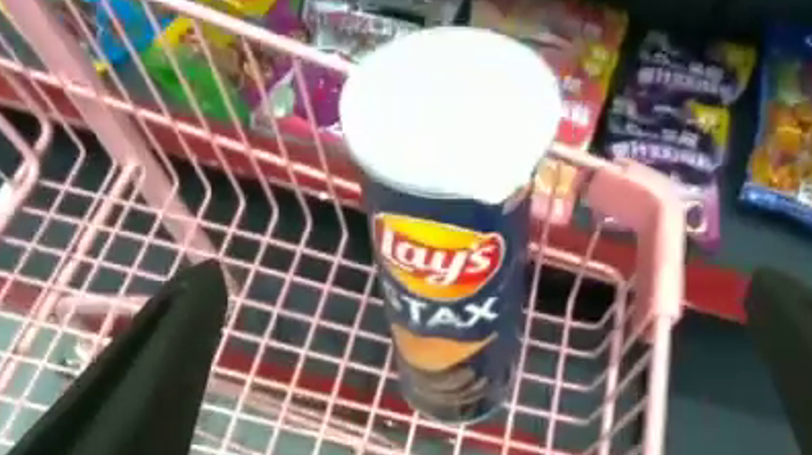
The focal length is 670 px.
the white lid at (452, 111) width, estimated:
7.0 centimetres
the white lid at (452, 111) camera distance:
21.3 centimetres
